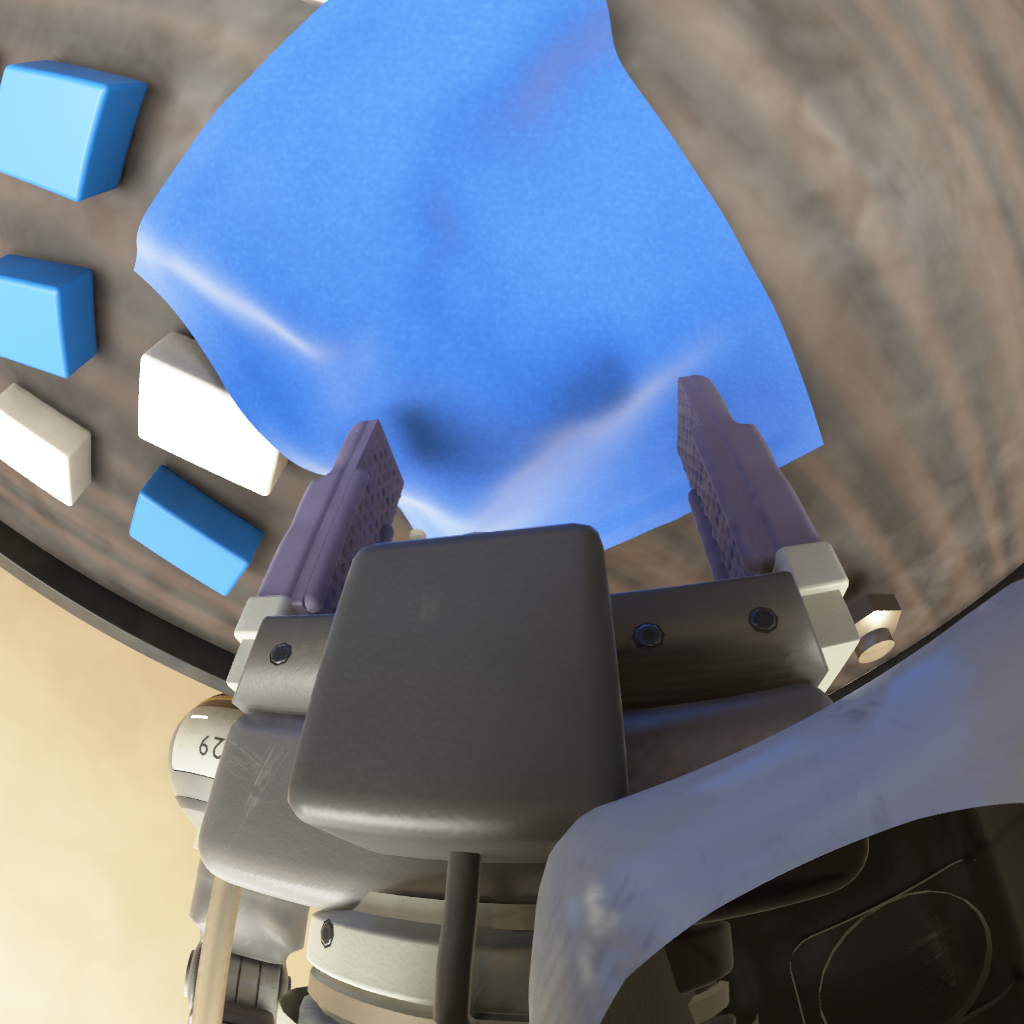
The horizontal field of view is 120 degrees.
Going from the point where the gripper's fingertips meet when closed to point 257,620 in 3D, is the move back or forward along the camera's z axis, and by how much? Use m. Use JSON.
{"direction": "back", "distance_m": 0.062}

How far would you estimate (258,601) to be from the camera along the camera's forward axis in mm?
98

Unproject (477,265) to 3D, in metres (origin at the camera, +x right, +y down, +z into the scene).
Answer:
(-0.012, -0.082, 0.149)

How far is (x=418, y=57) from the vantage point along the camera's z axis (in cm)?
9.2

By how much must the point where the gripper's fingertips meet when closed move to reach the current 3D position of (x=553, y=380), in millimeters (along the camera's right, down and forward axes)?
(9, -21, 13)

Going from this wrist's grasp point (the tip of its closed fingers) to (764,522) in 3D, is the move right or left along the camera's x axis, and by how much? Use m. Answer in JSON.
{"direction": "right", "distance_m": 0.045}

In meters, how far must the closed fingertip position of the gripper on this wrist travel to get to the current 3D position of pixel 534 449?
0.03

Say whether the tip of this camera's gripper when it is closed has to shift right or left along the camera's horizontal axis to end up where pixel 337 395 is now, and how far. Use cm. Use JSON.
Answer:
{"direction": "left", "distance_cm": 7.1}

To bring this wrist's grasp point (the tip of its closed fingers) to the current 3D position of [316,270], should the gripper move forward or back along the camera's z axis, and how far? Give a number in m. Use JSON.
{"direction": "back", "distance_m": 0.018}

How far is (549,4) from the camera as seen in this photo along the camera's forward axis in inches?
3.14

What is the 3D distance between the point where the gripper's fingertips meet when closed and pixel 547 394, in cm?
2.2

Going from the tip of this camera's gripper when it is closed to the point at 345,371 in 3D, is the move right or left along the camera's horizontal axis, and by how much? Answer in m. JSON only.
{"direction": "left", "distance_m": 0.066}

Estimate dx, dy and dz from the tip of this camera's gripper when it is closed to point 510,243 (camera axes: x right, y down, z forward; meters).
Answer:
(-0.007, -0.065, -0.007)

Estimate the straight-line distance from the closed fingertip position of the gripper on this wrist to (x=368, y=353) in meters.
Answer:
0.06

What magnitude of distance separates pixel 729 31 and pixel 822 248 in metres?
0.09

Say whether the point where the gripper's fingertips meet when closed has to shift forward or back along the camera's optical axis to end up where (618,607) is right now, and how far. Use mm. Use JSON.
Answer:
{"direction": "back", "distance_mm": 84}

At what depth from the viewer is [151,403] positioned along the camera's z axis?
6.91 inches

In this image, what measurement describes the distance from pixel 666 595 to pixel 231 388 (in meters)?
0.18

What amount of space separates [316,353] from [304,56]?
0.345 feet

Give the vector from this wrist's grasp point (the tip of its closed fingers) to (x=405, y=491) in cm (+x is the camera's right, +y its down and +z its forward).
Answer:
(-5.0, 1.7, 4.4)
